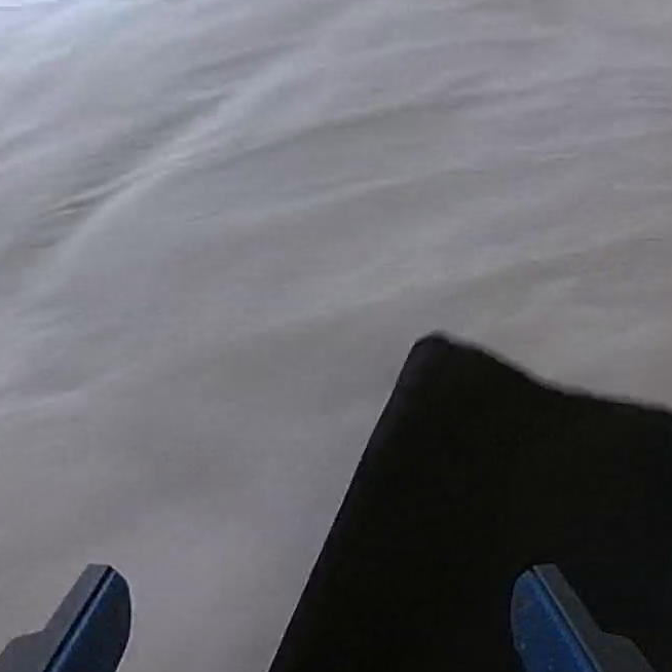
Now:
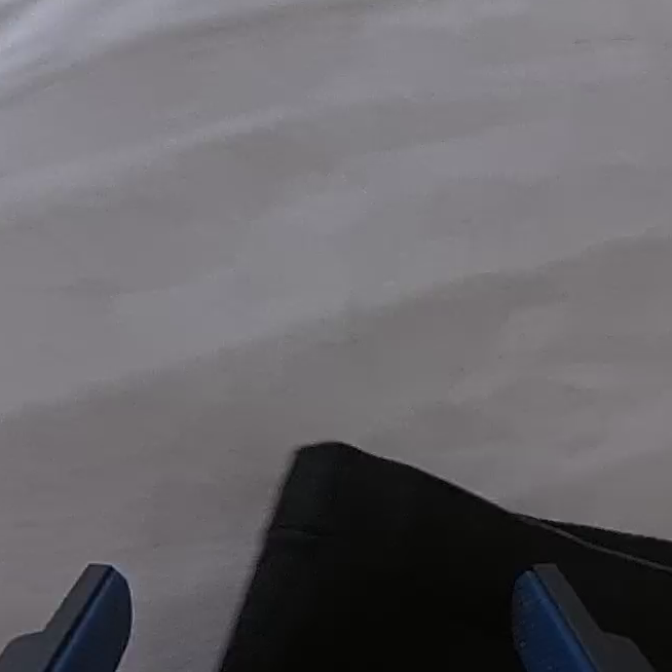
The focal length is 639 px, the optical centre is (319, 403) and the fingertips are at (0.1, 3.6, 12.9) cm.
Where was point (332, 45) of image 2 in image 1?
[430, 134]
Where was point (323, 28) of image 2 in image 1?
[424, 122]
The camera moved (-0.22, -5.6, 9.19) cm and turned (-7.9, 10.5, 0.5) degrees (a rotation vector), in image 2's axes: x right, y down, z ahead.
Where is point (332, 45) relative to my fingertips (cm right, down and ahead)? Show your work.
Match in image 1: (430, 134)
Lens distortion: too large to triangulate
Estimated depth ≈ 18.2 cm
Right of the camera ≈ 0.4 cm
Down from the camera ≈ -11.5 cm
From the fingertips = (right, down, depth) - fingertips = (0.4, -11.5, 18.2) - (0.1, 3.6, 12.9) = (0.3, -15.1, 5.3) cm
Between the fingers? no
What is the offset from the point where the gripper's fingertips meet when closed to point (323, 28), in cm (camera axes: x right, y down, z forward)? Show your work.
Match in image 1: (424, 122)
Lens distortion: too large to triangulate
Estimated depth ≈ 18.5 cm
Right of the camera ≈ 0.1 cm
Down from the camera ≈ -12.4 cm
From the fingertips = (right, down, depth) - fingertips = (0.1, -12.4, 18.5) - (0.1, 3.6, 12.9) = (0.0, -16.0, 5.6) cm
Between the fingers? no
